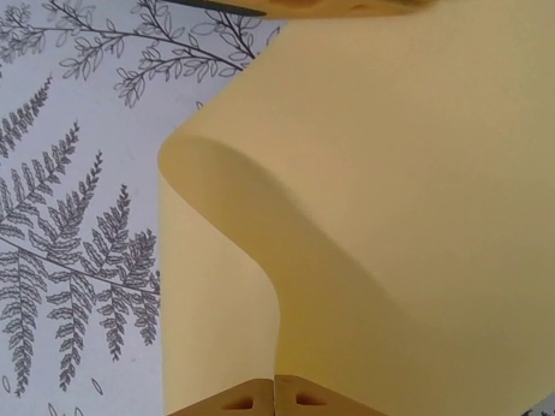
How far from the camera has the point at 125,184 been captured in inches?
5.14

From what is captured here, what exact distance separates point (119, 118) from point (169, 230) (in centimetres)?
3.6

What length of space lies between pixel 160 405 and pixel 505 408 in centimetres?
8.3

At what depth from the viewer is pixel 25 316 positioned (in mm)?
140

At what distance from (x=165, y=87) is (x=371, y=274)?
7.3cm

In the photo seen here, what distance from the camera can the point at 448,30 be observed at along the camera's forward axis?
0.100m

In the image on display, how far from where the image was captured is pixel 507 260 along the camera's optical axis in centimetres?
9.4

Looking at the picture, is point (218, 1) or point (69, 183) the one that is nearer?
point (218, 1)

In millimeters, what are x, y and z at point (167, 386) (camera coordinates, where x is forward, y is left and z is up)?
(121, 29, -47)

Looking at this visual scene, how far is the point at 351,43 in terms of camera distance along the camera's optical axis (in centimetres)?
10.8

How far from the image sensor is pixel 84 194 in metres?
0.135

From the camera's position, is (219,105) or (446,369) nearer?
(446,369)

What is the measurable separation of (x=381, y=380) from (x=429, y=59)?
69 millimetres

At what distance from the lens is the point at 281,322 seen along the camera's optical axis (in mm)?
109

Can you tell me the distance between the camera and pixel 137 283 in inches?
5.01

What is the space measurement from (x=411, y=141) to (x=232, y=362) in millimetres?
65

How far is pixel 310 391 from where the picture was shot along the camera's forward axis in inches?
3.24

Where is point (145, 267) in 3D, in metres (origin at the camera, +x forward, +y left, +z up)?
(0.127, 0.035, -0.016)

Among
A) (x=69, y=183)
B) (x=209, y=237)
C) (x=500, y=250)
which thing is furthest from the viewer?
(x=69, y=183)

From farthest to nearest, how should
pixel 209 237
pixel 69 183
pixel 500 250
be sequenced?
pixel 69 183
pixel 209 237
pixel 500 250

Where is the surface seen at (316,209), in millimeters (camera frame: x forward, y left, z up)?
(108, -9, 0)

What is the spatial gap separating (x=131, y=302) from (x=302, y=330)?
1.96 inches

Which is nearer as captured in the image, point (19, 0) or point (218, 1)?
point (218, 1)
